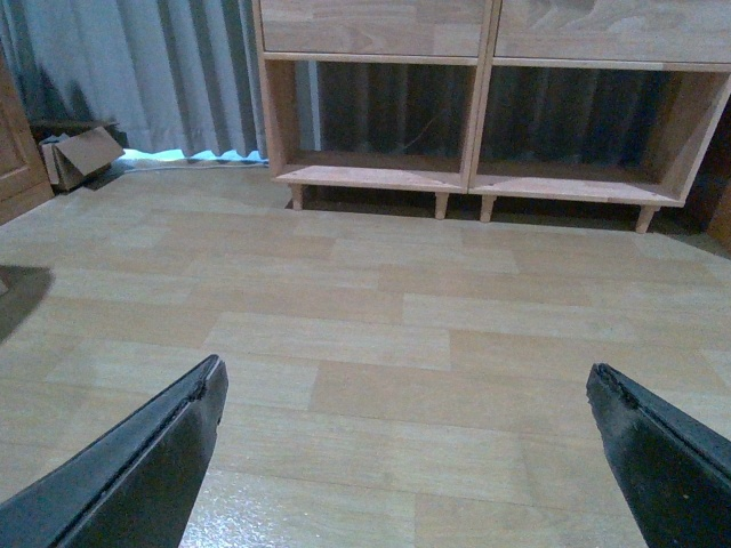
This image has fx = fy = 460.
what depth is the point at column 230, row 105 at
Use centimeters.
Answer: 171.4 cm
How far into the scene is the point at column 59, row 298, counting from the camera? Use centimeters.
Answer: 101.6 cm
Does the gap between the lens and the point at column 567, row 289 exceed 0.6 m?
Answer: yes
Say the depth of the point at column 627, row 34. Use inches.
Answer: 41.8 in
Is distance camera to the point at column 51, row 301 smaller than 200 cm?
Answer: yes
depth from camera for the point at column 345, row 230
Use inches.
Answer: 52.5 in
